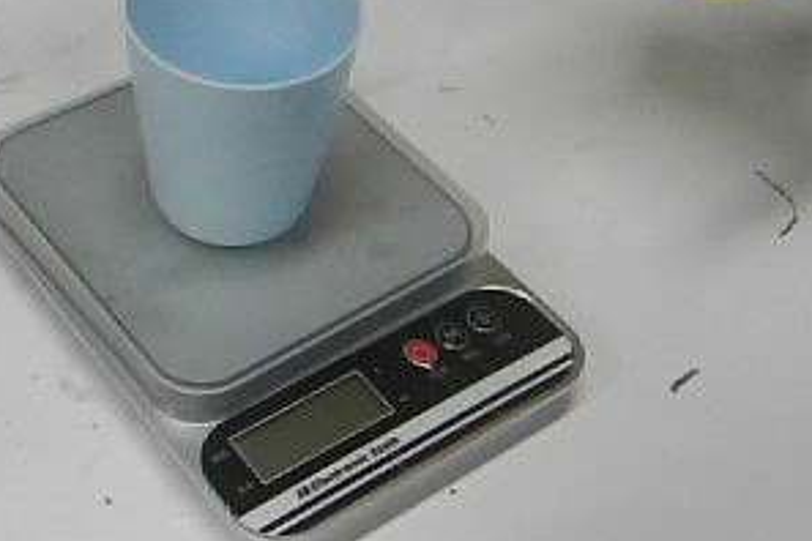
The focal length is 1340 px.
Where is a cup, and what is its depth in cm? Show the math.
Position in the image: (244, 23)
Edge pixels: (135, 90), (343, 90)
Apparent size = 343 - 135 = 208 px
True size ≈ 6.5 cm
Depth = focal length * true size / apparent size = 1340 * 6.5 / 208 = 41.9 cm
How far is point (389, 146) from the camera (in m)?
0.505
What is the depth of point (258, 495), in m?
0.423
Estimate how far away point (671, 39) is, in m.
0.611
